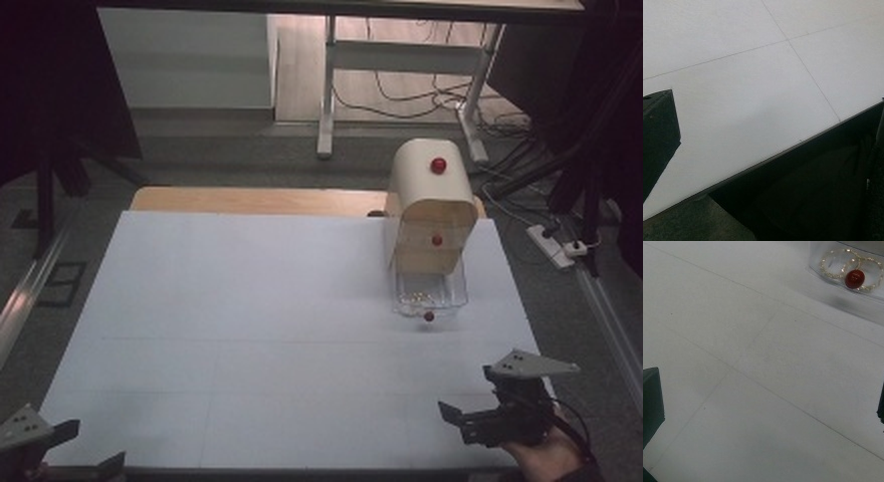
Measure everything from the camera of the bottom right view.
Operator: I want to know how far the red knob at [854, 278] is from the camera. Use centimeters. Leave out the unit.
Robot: 20.0
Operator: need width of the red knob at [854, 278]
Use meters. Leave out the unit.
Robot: 0.016
